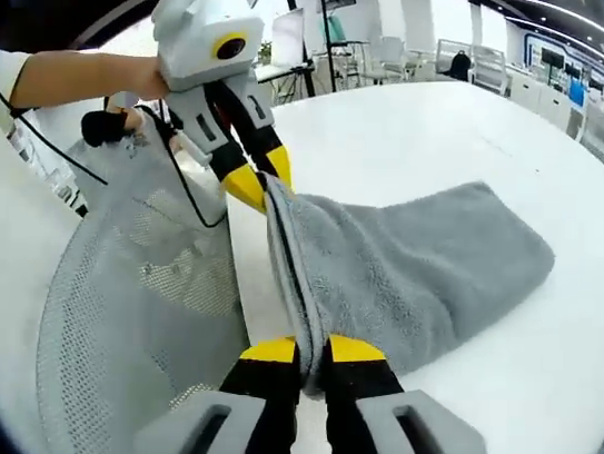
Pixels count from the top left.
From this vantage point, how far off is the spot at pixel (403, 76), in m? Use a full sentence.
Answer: The estimated depth of the spot at pixel (403, 76) from the camera is 2.575 m.
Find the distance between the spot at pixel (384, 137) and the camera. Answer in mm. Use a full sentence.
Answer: Along the camera's viewing axis, the spot at pixel (384, 137) is 456 mm out.
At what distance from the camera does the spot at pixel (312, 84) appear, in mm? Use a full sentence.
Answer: From the lens, the spot at pixel (312, 84) is about 939 mm away.
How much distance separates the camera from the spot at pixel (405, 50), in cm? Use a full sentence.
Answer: Along the camera's viewing axis, the spot at pixel (405, 50) is 245.7 cm out.
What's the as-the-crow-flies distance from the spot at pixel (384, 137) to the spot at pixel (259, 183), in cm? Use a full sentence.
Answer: The straight-line distance between the spot at pixel (384, 137) and the spot at pixel (259, 183) is 37.5 cm.
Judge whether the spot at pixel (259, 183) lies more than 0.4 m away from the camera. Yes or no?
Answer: No.
